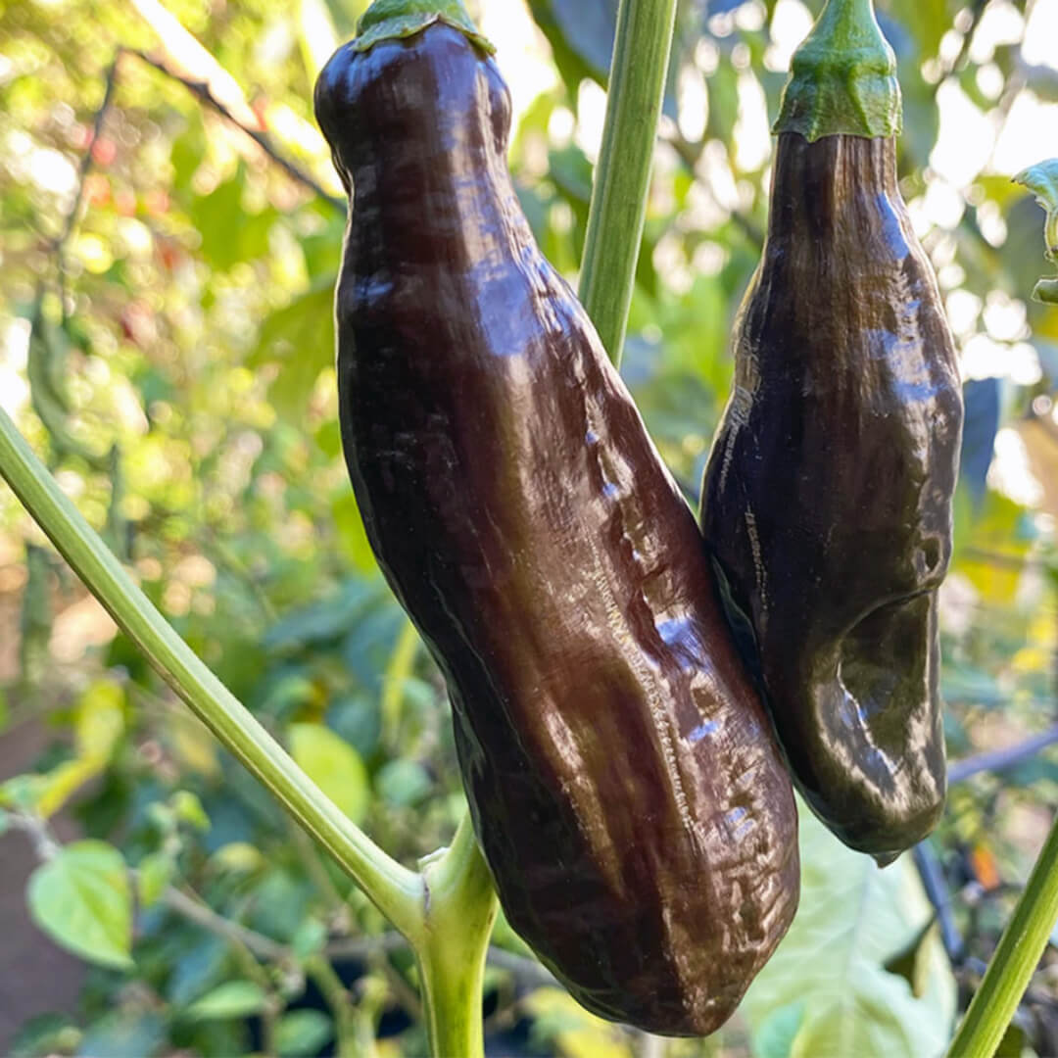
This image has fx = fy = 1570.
Operator: Jaw opening for the sunlit leaf at 86,902? Answer in inches.
Robot: 1.0 inches.
